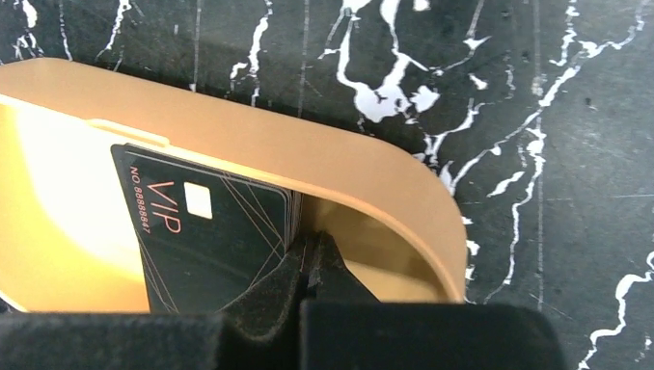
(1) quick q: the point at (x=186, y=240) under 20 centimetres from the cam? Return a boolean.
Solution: True
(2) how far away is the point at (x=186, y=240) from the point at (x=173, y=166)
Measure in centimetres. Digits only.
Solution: 2.8
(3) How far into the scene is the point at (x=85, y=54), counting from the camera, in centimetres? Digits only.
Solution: 15.5
